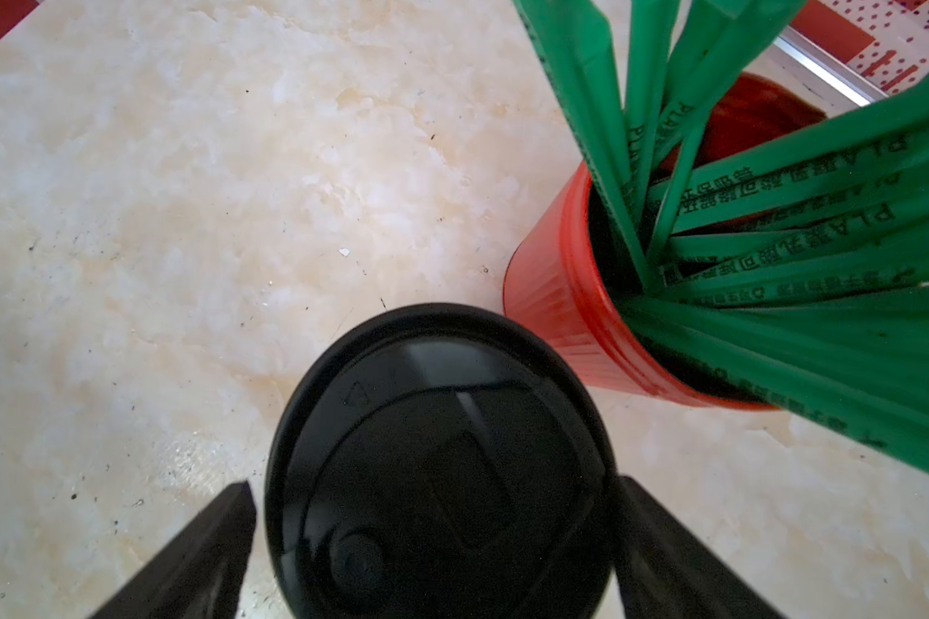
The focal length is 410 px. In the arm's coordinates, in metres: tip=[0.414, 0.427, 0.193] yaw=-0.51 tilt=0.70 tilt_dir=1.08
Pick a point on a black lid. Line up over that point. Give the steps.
Black lid: pixel (440, 463)
Where the gripper would land: (423, 512)
Error right in the image: about 0.004 m
Error up in the image: about 0.011 m
Image right, in the arm's axes = (cos(yaw), sin(yaw)) = (cos(-0.51), sin(-0.51)) = (0.873, -0.488)
Image up, in the arm's axes = (-sin(yaw), cos(yaw)) = (0.488, 0.873)
Move = error right * image right + error up * image up = 0.004 * (0.873, -0.488) + 0.011 * (0.488, 0.873) = (0.009, 0.008) m
Target = tip + move = (0.414, 0.427) + (0.009, 0.008) = (0.423, 0.435) m
Length of the move = sqrt(0.009^2 + 0.008^2) = 0.012 m
Already lined up (within 0.02 m)? 0.012 < 0.02, so yes
